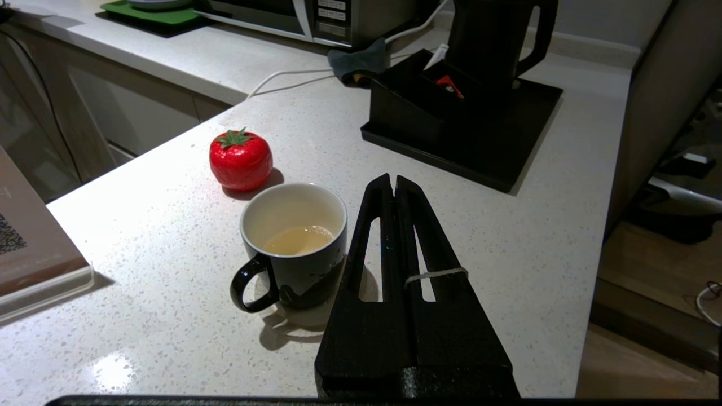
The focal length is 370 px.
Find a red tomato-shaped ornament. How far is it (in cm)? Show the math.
Position in the image: (241, 158)
Edges: (210, 164), (271, 155)
Size in pixels = √((271 - 210)² + (164 - 155)²) = 62 px
Actual size ≈ 7.3 cm
Distance = focal length · actual size / size in pixels = 370 · 7.3 / 62 = 43.6 cm
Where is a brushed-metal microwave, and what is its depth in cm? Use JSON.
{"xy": [337, 23], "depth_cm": 74.5}
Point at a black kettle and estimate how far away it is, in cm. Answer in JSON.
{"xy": [489, 20], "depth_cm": 56.0}
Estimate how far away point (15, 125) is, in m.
1.26
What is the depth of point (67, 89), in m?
1.15
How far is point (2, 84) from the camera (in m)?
1.19
